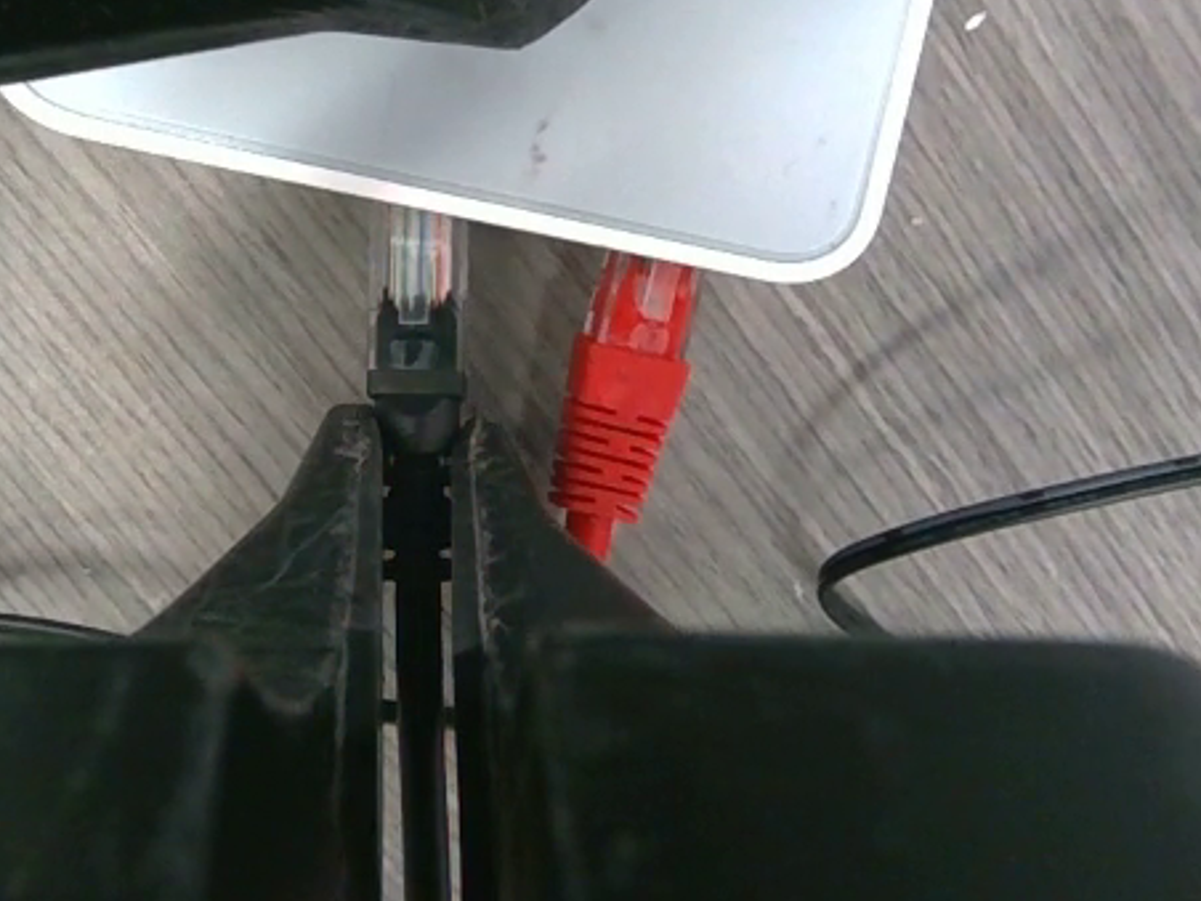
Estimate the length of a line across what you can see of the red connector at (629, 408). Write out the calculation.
Physical span ~ 1.3 cm
Endpoints: (567, 393), (670, 419)
Span in the image = sqrt((670 - 567)**2 + (419 - 393)**2) = 106 px
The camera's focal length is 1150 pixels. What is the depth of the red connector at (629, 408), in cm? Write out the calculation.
Depth = focal length * physical span / span in the image = 1150 * 1.3 / 106 = 14.1 cm
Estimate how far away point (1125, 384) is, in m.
0.165
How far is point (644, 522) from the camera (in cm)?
16.0
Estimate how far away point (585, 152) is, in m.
0.126
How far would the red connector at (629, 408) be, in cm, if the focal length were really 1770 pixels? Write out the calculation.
Depth = focal length * physical span / span in the image = 1770 * 1.3 / 106 = 21.7 cm
